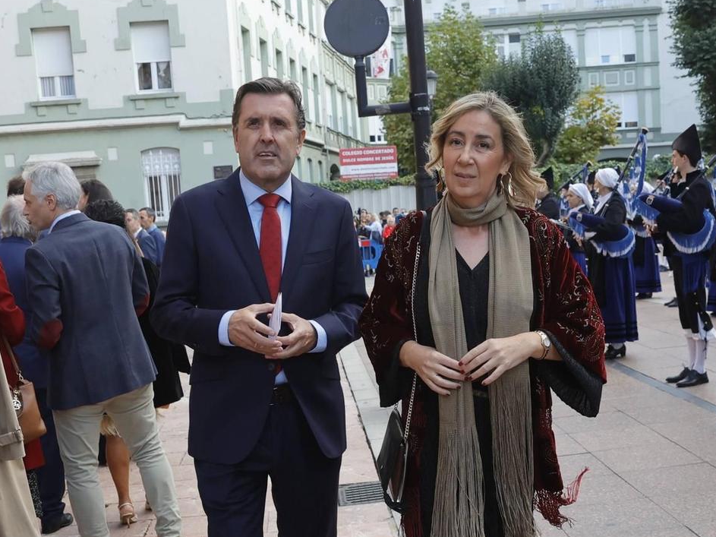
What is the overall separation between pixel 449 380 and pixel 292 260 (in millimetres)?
729

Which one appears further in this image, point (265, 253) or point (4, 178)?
point (4, 178)

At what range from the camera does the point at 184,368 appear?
6901 millimetres

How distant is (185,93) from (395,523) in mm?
24651

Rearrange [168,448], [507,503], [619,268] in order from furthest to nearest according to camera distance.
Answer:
[619,268], [168,448], [507,503]

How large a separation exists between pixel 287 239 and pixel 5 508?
151 cm

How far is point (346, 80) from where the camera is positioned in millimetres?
50106

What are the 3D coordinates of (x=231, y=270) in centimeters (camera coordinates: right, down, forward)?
(-38, 1, 338)

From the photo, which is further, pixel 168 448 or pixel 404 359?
pixel 168 448

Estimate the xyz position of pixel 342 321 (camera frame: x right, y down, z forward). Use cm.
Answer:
(-5, 16, 336)

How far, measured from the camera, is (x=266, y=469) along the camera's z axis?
10.9 ft

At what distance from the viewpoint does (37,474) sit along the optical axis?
6559mm

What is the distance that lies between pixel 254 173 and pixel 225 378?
0.63 m

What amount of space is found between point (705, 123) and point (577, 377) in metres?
46.8

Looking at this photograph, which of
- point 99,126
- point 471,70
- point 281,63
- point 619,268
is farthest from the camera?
point 471,70

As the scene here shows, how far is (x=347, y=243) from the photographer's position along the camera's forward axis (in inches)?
138

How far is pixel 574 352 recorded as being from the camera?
10.0ft

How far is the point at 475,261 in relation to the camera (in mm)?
3103

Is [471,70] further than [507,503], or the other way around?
[471,70]

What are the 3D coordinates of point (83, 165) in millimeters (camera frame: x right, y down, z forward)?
(-7203, -2677, 29546)

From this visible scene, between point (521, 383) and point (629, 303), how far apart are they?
9686 mm

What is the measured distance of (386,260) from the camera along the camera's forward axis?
3.24 m

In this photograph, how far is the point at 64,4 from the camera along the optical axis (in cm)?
2937
